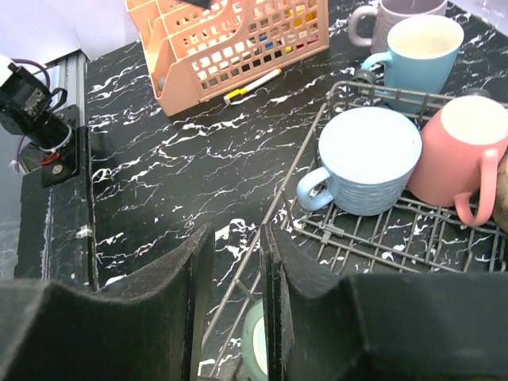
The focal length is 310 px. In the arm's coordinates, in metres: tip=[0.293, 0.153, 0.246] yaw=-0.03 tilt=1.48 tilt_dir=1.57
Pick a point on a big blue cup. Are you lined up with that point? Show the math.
Big blue cup: at (418, 59)
Going straight down, the gripper lands at: (290, 324)
Error right in the picture ≈ 0.181 m
Error up in the picture ≈ 0.257 m
Picture right, in the arm's axes = (cos(yaw), sin(yaw)) = (cos(-0.03), sin(-0.03)) = (1.000, -0.030)
Picture up, in the arm's axes = (-sin(yaw), cos(yaw)) = (0.030, 1.000)
Move = error right × picture right + error up × picture up = 0.181 × (1.000, -0.030) + 0.257 × (0.030, 1.000) = (0.189, 0.252) m
Target = tip + move = (0.293, 0.153) + (0.189, 0.252) = (0.482, 0.405) m
Length of the move = √(0.189² + 0.252²) = 0.315 m
Lined up (within 0.02 m)? 0.315 ≥ 0.02, so no
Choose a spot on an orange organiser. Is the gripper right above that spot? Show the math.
Orange organiser: at (202, 53)
Going straight down, the gripper lands at: (290, 324)
Error right in the picture ≈ -0.100 m
Error up in the picture ≈ 0.391 m
Picture right, in the arm's axes = (cos(yaw), sin(yaw)) = (cos(-0.03), sin(-0.03)) = (1.000, -0.030)
Picture up, in the arm's axes = (-sin(yaw), cos(yaw)) = (0.030, 1.000)
Move = error right × picture right + error up × picture up = -0.100 × (1.000, -0.030) + 0.391 × (0.030, 1.000) = (-0.088, 0.394) m
Target = tip + move = (0.293, 0.153) + (-0.088, 0.394) = (0.205, 0.547) m
Length of the move = √((-0.088)² + 0.394²) = 0.404 m
Lined up (within 0.02 m)? 0.404 ≥ 0.02, so no
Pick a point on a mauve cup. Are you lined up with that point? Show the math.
Mauve cup: at (386, 13)
Going straight down, the gripper lands at: (290, 324)
Error right in the picture ≈ 0.180 m
Error up in the picture ≈ 0.390 m
Picture right, in the arm's axes = (cos(yaw), sin(yaw)) = (cos(-0.03), sin(-0.03)) = (1.000, -0.030)
Picture up, in the arm's axes = (-sin(yaw), cos(yaw)) = (0.030, 1.000)
Move = error right × picture right + error up × picture up = 0.180 × (1.000, -0.030) + 0.390 × (0.030, 1.000) = (0.192, 0.385) m
Target = tip + move = (0.293, 0.153) + (0.192, 0.385) = (0.485, 0.538) m
Length of the move = √(0.192² + 0.385²) = 0.430 m
Lined up (within 0.02 m)? 0.430 ≥ 0.02, so no
